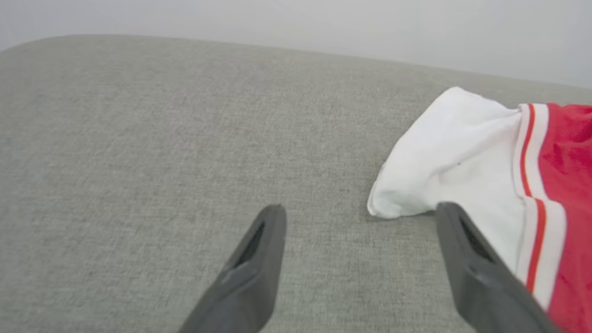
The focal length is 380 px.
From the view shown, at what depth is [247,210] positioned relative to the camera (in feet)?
0.669

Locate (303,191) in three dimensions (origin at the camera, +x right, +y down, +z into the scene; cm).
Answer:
(0.4, 1.4, 21.3)

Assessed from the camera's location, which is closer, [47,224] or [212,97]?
[47,224]

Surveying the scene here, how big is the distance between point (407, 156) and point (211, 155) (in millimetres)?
116

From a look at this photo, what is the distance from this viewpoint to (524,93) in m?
0.314

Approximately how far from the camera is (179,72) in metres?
0.328

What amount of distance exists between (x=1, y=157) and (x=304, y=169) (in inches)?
6.84

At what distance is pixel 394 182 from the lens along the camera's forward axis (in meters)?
0.186

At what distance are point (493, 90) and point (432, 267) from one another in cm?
21.5

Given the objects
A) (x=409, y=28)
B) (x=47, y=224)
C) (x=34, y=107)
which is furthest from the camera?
(x=409, y=28)

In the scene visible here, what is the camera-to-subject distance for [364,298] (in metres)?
0.165

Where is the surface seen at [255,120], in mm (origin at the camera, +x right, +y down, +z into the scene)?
(-27, -32, 267)

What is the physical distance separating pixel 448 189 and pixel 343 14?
14.16 inches

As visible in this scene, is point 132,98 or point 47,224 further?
point 132,98

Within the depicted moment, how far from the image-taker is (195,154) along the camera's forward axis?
9.39 inches

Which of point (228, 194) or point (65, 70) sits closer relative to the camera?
point (228, 194)

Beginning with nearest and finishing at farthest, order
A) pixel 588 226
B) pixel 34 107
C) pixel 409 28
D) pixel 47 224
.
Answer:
pixel 588 226 < pixel 47 224 < pixel 34 107 < pixel 409 28

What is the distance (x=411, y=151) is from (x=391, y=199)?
0.030 m

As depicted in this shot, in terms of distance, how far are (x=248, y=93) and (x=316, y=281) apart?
17.1 cm

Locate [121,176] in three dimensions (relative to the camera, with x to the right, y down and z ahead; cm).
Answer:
(-9.4, 0.5, 22.6)

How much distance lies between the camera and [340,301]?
16.4 centimetres

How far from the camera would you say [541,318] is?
0.062 metres

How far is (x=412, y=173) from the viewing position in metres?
0.188
